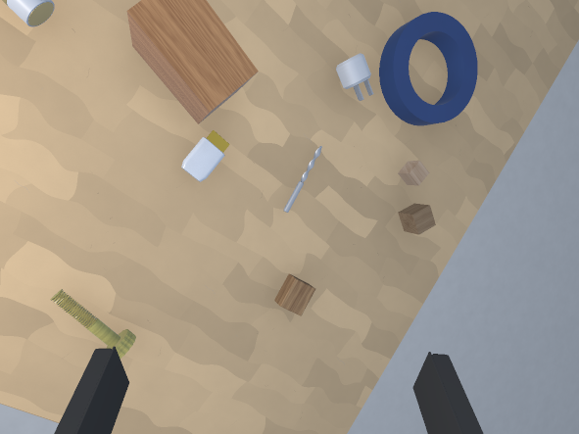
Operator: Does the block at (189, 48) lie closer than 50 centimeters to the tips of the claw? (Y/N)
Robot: Y.
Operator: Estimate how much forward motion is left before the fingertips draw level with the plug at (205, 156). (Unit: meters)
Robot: About 0.225 meters.
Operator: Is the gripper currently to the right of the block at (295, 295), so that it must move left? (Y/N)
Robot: N.
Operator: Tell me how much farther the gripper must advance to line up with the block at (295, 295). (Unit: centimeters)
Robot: About 18.1 centimeters.
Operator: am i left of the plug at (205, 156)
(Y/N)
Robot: N.
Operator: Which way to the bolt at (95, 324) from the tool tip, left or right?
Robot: Left.
